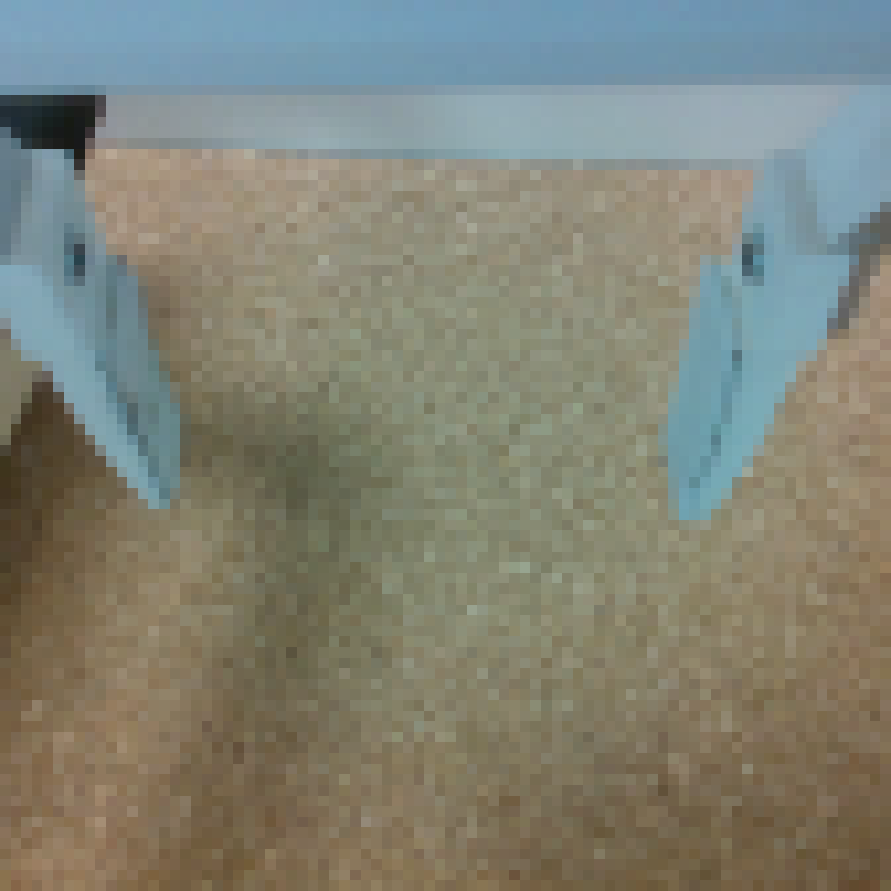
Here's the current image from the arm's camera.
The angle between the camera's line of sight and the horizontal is 54°.
